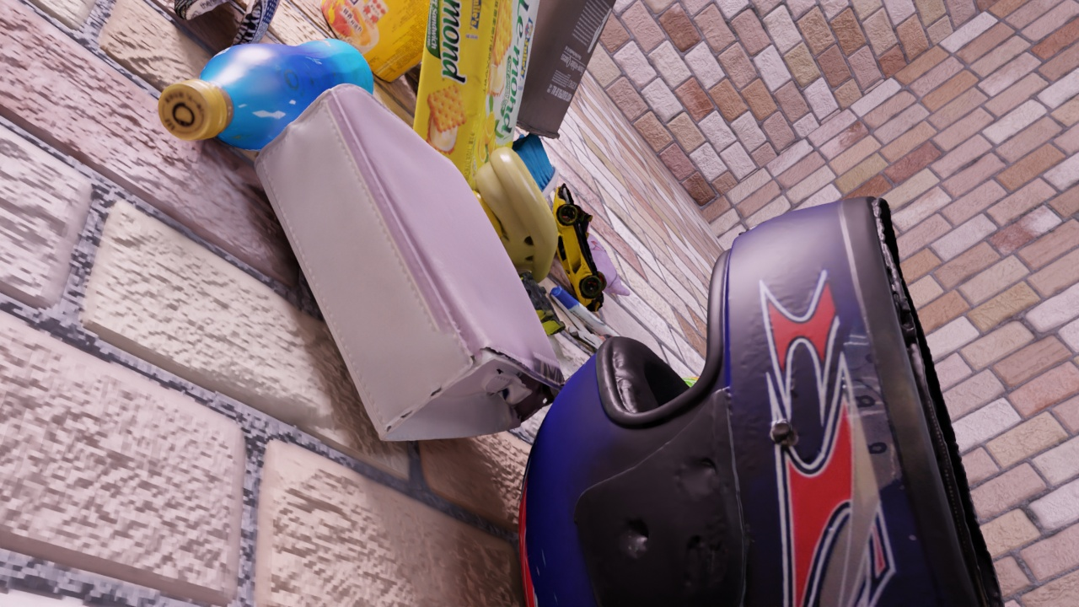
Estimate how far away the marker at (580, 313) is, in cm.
88.2
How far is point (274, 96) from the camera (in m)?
0.468
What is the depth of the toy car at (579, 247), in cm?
90.3
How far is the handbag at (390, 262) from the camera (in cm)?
47.6
